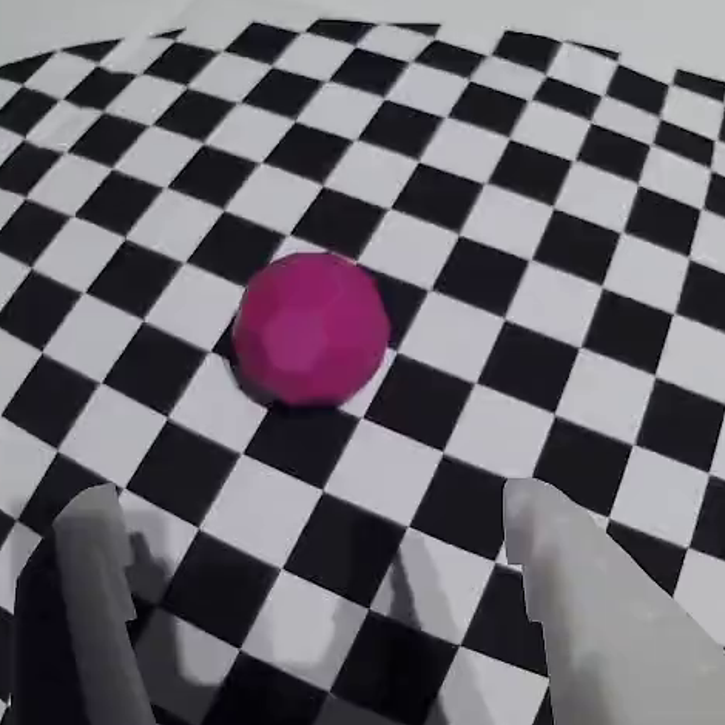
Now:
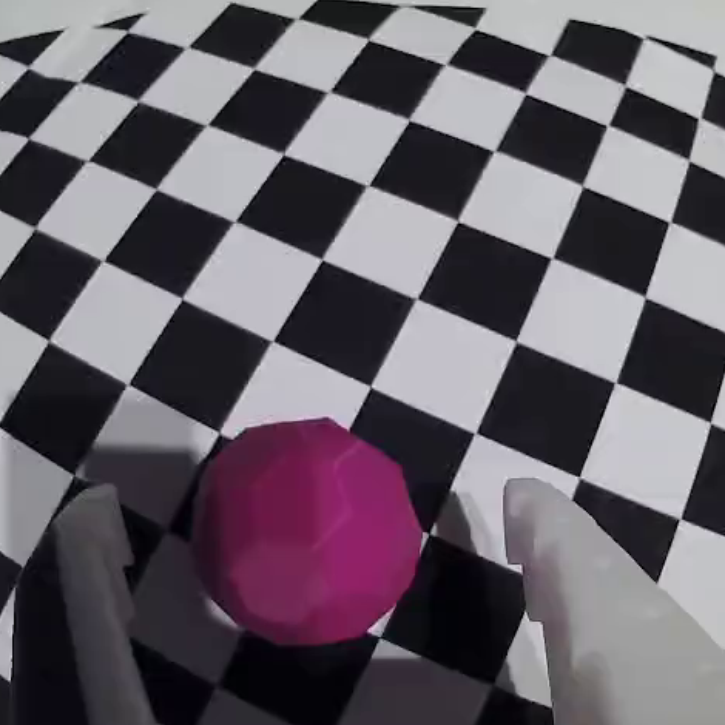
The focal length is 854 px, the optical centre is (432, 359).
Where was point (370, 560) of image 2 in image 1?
[355, 327]
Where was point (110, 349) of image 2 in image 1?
[171, 241]
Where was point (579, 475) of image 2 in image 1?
[504, 317]
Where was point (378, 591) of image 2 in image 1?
[360, 352]
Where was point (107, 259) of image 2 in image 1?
[168, 186]
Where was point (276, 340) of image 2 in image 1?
[291, 233]
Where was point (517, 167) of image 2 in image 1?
[462, 126]
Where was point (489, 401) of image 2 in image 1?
[440, 270]
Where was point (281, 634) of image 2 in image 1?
[294, 385]
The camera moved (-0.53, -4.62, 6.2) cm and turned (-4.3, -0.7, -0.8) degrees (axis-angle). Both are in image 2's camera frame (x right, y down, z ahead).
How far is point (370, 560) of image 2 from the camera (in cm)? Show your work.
Match in image 1: (355, 327)
Lens distortion: small
With the camera's turn undone = (355, 327) rotated by (4.3, 0.7, 0.8) degrees = (366, 262)
Disparity in y = 262 - 560 = -298 px
Pixels from centre = 262 - 359 = -97 px
Depth = (focal length * move down - pixels from centre * move ahead) / disparity = (854 * (-4.62) - (-97) * 6.2) / (-298) = (-3945.48 - (-601.4)) / (-298) = -3344.08 / (-298) = 11.2 cm
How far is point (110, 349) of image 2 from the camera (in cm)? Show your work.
Match in image 1: (171, 241)
Lens distortion: too large to triangulate
Depth by eye: about 15.1 cm
